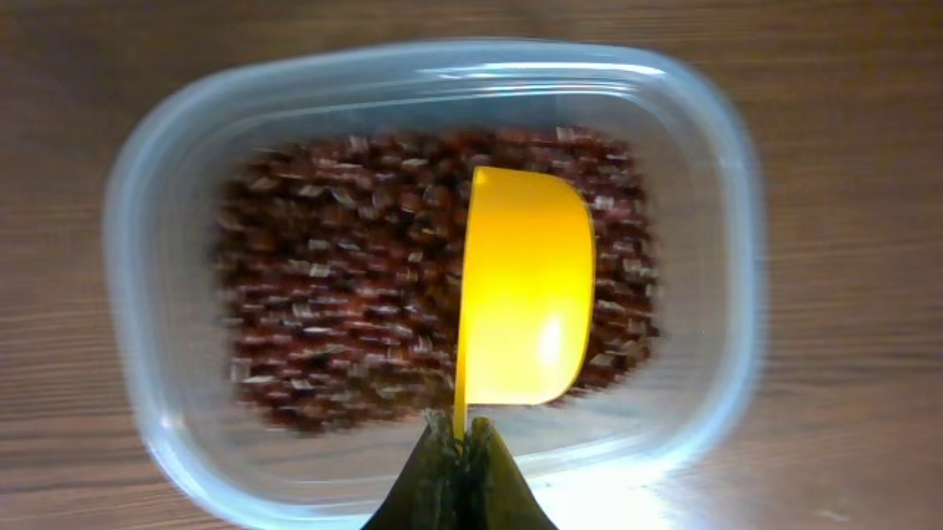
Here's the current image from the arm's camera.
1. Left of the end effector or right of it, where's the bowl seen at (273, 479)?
Left.
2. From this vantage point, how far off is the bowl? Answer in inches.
7.5 in.
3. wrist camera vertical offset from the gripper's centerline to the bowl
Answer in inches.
Down by 3.4 in.
